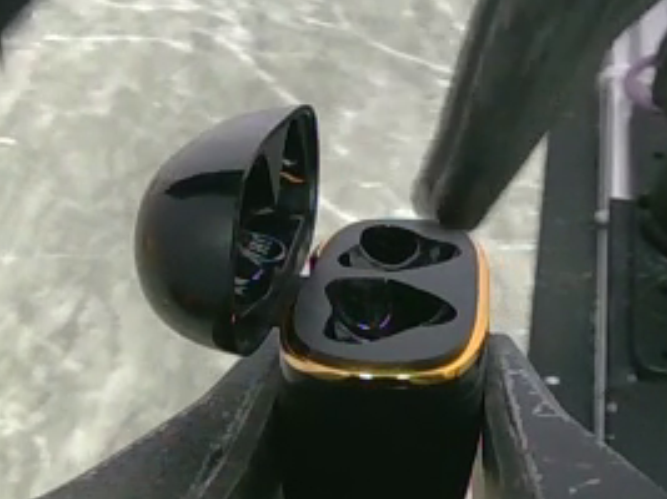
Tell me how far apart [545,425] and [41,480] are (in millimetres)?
327

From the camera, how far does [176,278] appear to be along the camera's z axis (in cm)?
10.3

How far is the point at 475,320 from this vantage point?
0.117 metres

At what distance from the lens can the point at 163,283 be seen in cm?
10.4

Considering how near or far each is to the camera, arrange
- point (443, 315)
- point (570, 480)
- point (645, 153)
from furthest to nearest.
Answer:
point (645, 153)
point (443, 315)
point (570, 480)

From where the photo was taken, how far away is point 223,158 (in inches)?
4.37

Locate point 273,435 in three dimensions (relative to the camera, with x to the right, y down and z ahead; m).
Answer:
(-0.006, 0.020, 0.105)

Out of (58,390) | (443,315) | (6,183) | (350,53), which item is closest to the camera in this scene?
(443,315)

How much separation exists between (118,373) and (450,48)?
29.8 centimetres

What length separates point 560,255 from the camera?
49.6 cm

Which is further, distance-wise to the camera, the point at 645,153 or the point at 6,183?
the point at 645,153

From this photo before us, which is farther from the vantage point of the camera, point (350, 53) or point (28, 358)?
point (350, 53)

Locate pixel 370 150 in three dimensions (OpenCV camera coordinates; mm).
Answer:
(21, -54, 534)

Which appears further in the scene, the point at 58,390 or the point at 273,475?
the point at 58,390

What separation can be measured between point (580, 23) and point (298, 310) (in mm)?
51

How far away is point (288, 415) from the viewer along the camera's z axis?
0.361 feet

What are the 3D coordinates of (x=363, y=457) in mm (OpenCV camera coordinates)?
(3, 20, 96)

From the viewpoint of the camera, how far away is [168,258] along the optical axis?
103 millimetres

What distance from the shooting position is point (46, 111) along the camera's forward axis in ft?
1.774

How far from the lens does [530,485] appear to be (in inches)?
3.40

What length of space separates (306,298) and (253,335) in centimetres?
1.3

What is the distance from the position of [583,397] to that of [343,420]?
1.143 feet
